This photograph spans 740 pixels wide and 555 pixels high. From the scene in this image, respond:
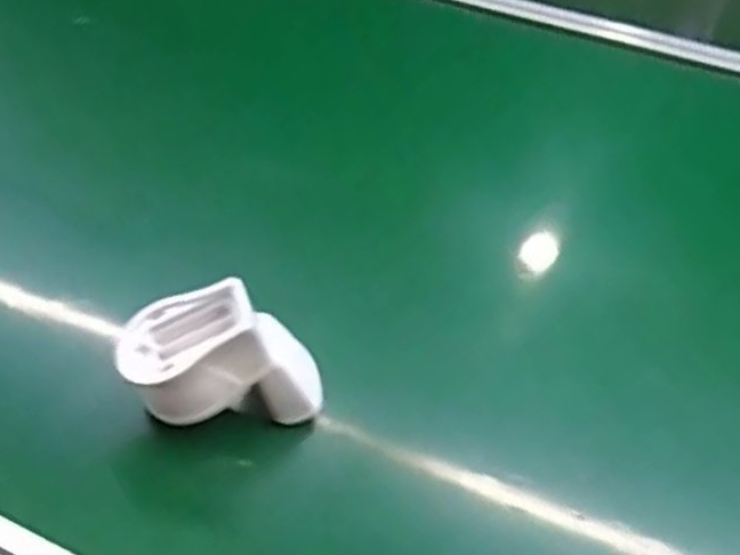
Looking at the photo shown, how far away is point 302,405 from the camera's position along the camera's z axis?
1.767ft

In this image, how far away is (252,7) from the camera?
112.4 centimetres

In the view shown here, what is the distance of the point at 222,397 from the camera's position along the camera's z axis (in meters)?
0.51

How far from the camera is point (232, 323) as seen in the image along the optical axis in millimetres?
496

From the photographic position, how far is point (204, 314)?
1.655ft

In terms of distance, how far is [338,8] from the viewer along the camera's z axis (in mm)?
1100

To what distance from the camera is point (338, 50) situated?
3.690 ft

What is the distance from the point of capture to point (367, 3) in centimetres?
104.2
